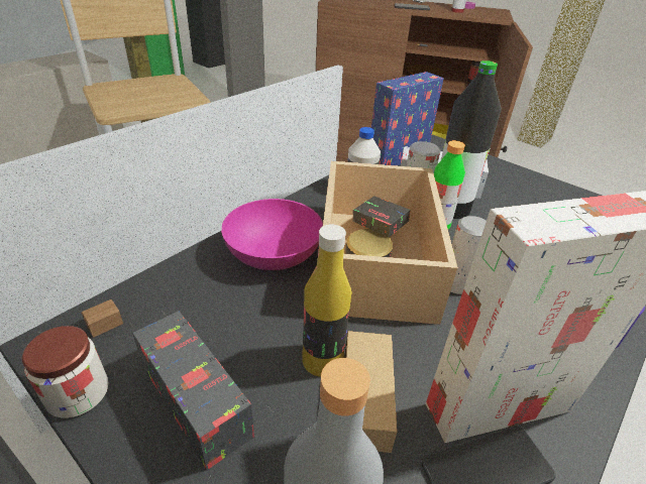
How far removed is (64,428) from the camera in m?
0.547

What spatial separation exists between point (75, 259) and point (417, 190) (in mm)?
776

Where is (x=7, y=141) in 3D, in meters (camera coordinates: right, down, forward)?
(-1.400, -0.446, 1.973)

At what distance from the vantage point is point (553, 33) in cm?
240.0

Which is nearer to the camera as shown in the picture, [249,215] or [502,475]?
[502,475]

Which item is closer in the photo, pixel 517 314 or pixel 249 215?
pixel 517 314

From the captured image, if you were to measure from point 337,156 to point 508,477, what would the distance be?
2000mm

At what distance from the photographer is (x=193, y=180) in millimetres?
1170

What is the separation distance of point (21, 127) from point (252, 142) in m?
1.374

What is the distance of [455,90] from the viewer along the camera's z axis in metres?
2.044

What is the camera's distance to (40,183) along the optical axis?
0.882 m

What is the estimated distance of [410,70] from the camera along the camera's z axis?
221.1 cm

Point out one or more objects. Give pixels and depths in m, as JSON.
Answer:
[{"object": "box", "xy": [540, 312], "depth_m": 0.429}, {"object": "phone", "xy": [491, 461], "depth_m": 0.532}]

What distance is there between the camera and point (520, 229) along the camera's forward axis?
0.381 meters

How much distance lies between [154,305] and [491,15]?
6.198 feet

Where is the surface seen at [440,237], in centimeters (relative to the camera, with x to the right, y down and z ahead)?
(18.8, -0.7, 71.2)

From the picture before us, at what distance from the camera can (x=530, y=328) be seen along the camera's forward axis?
44.2 centimetres

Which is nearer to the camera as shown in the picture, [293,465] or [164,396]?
[293,465]
